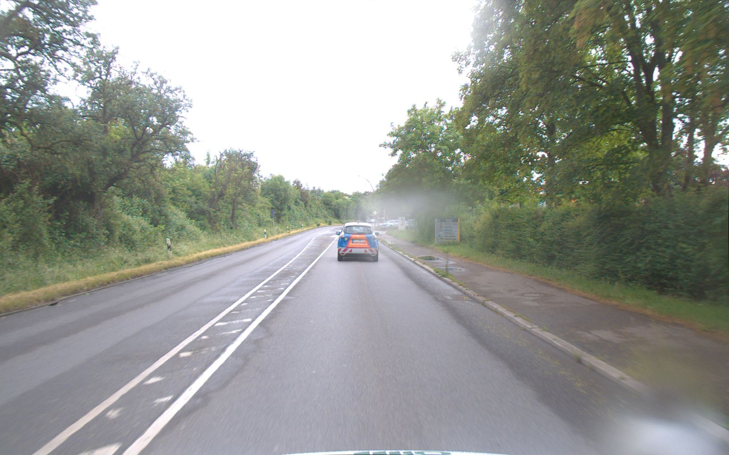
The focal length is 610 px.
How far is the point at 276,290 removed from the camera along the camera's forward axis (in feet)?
45.3

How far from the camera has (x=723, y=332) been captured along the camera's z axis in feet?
26.7

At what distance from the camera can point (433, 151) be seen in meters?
41.9

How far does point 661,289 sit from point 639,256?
0.96 meters

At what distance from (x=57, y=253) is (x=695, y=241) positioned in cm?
1956

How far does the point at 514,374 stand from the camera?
641 centimetres

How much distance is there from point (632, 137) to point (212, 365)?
13000mm

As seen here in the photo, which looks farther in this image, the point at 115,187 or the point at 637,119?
the point at 115,187

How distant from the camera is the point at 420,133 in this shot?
4370cm

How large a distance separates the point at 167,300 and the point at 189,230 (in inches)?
1109

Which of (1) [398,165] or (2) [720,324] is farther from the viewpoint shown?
(1) [398,165]

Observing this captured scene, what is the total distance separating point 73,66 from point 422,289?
34.4ft

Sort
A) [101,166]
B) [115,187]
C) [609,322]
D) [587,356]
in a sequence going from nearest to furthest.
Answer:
1. [587,356]
2. [609,322]
3. [101,166]
4. [115,187]

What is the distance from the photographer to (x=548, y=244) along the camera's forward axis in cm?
1987

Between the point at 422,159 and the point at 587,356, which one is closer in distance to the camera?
the point at 587,356

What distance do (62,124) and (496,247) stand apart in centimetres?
1781

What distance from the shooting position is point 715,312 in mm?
8855

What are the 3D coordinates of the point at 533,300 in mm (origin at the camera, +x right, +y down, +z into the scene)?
(3126, 1406, 11785)

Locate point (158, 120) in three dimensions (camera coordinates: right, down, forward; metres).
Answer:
(-8.92, -4.14, 25.83)

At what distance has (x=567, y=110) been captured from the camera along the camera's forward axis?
1326cm

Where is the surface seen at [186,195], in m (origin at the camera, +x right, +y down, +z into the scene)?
(-13.81, -2.07, 46.06)

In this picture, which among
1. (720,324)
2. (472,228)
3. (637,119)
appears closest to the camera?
(720,324)

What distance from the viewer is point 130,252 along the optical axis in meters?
25.7
